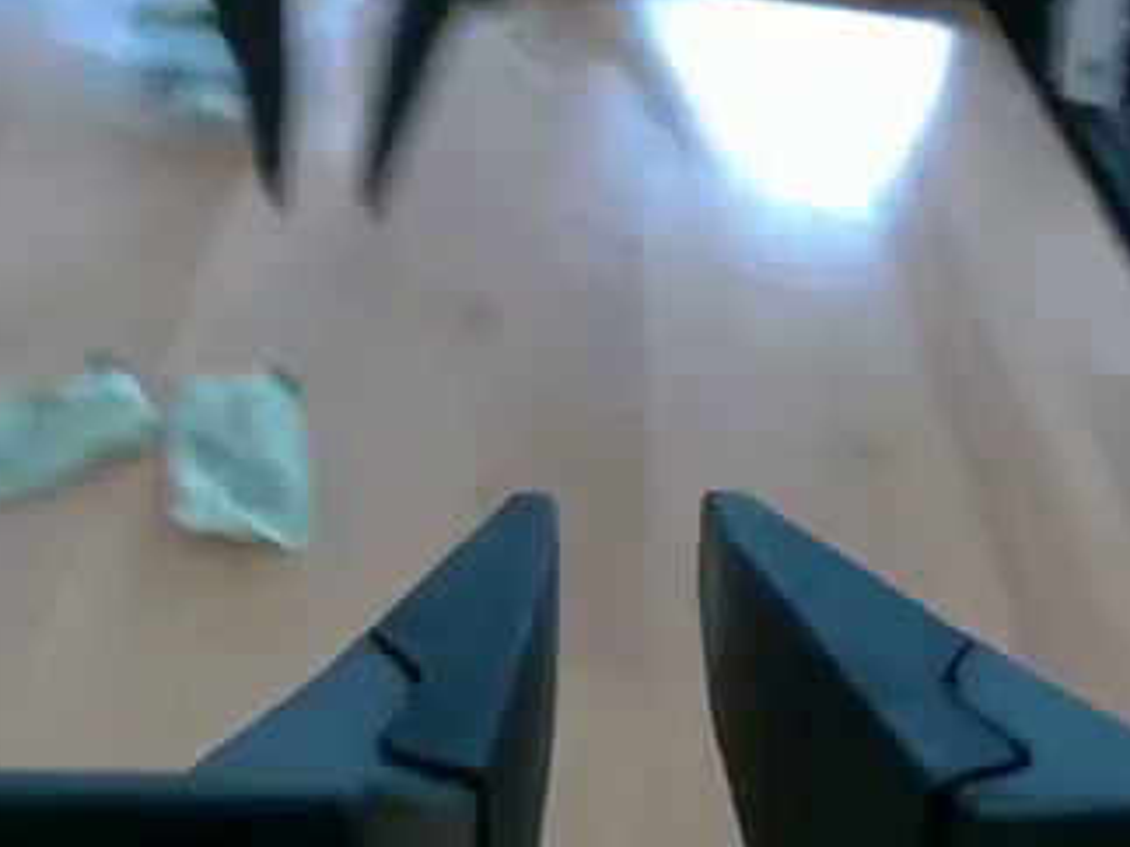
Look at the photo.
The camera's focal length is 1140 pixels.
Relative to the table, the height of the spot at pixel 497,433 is 0 cm.
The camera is 23 cm above the table.
